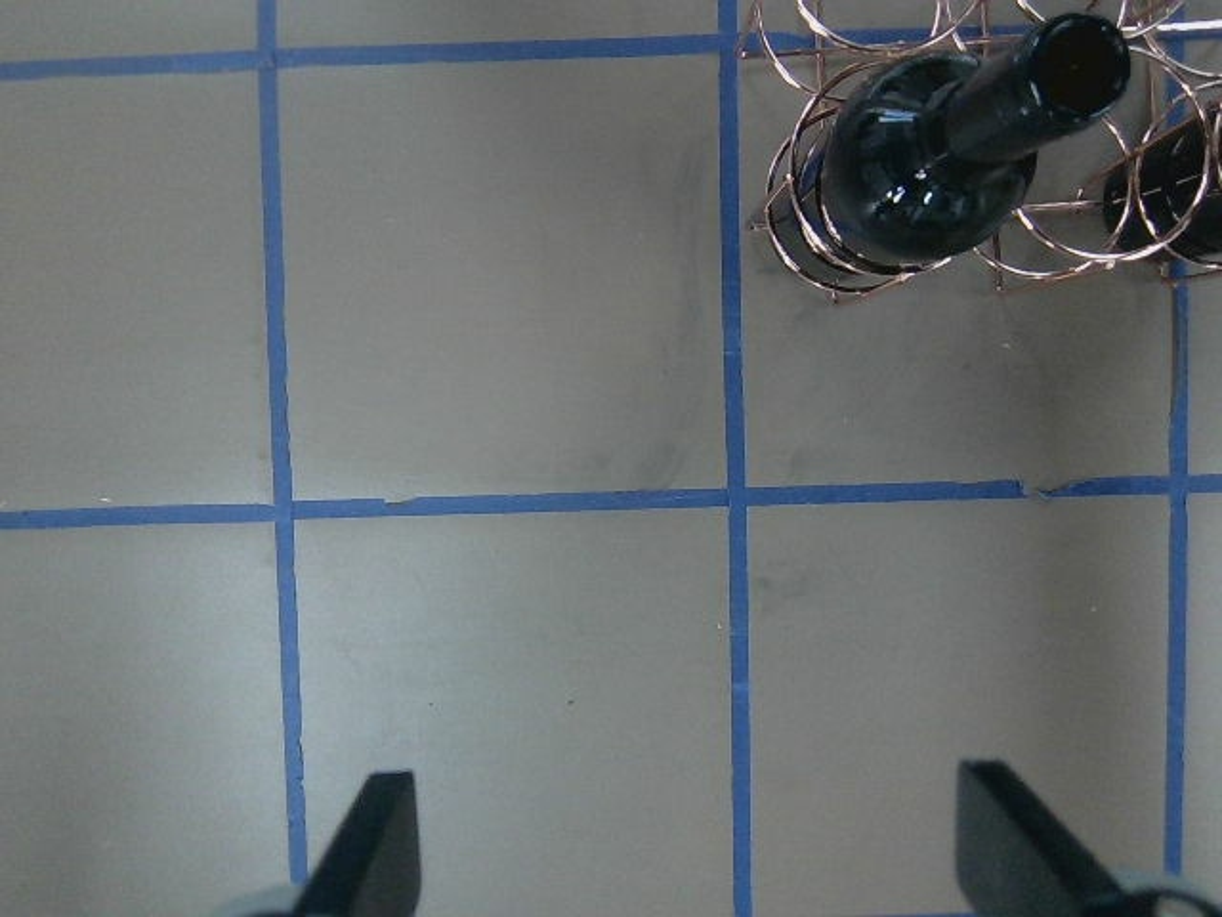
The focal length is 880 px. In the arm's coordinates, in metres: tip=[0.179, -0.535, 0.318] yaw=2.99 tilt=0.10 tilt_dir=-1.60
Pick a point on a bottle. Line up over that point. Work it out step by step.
Bottle: at (927, 163)
Spot straight below the gripper: (647, 570)
Gap right in the image ≈ 0.089 m
Gap up in the image ≈ 0.154 m
Image right, in the arm's axes = (cos(yaw), sin(yaw)) = (cos(2.99), sin(2.99)) = (-0.989, 0.151)
Image up, in the arm's axes = (-sin(yaw), cos(yaw)) = (-0.151, -0.989)
Move = gap right × image right + gap up × image up = 0.089 × (-0.989, 0.151) + 0.154 × (-0.151, -0.989) = (-0.111, -0.139) m
Target = tip + move = (0.179, -0.535) + (-0.111, -0.139) = (0.068, -0.674) m
Length of the move = √((-0.111)² + (-0.139)²) = 0.178 m
Lined up to begin with (within 0.02 m)? 0.178 ≥ 0.02, so no
